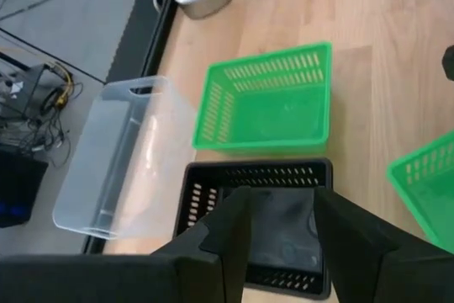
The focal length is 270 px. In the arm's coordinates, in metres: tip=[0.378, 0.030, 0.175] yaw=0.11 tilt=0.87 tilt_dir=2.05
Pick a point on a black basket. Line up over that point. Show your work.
Black basket: at (215, 177)
Going straight down, the gripper lands at: (343, 248)
Gap right in the picture ≈ -0.123 m
Gap up in the picture ≈ 0.077 m
Picture right, in the arm's axes = (cos(yaw), sin(yaw)) = (cos(0.11), sin(0.11)) = (0.994, 0.110)
Picture up, in the arm's axes = (-sin(yaw), cos(yaw)) = (-0.110, 0.994)
Move = gap right * picture right + gap up * picture up = -0.123 * (0.994, 0.110) + 0.077 * (-0.110, 0.994) = (-0.131, 0.063) m
Goal = tip + move = (0.378, 0.030) + (-0.131, 0.063) = (0.247, 0.093) m
Distance to move = sqrt((-0.131)^2 + 0.063^2) = 0.145 m
Lined up already (within 0.02 m)? 0.145 >= 0.02, so no
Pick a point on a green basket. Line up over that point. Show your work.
Green basket: at (263, 114)
Going straight down, the gripper lands at: (343, 248)
Gap right in the picture ≈ -0.075 m
Gap up in the picture ≈ 0.160 m
Picture right, in the arm's axes = (cos(yaw), sin(yaw)) = (cos(0.11), sin(0.11)) = (0.994, 0.110)
Picture up, in the arm's axes = (-sin(yaw), cos(yaw)) = (-0.110, 0.994)
Move = gap right * picture right + gap up * picture up = -0.075 * (0.994, 0.110) + 0.160 * (-0.110, 0.994) = (-0.092, 0.151) m
Goal = tip + move = (0.378, 0.030) + (-0.092, 0.151) = (0.286, 0.181) m
Distance to move = sqrt((-0.092)^2 + 0.151^2) = 0.177 m
Lined up already (within 0.02 m)? 0.177 >= 0.02, so no
